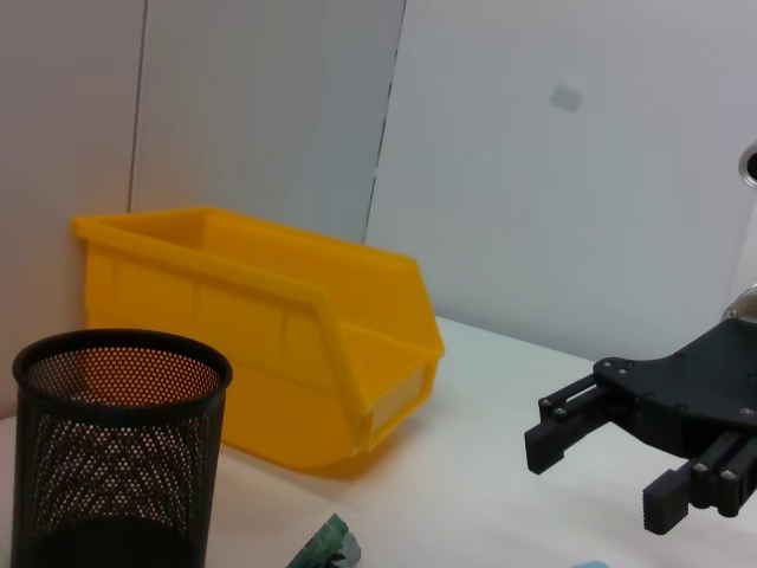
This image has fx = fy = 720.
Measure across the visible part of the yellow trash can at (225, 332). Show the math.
True span ~ 23.9 cm
Edges: (85, 297), (433, 384)
Span in the image = sqrt((433 - 85)**2 + (384 - 297)**2) = 359 px
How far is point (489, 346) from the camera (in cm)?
74.3
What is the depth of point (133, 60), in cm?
47.3
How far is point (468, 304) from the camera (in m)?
0.837
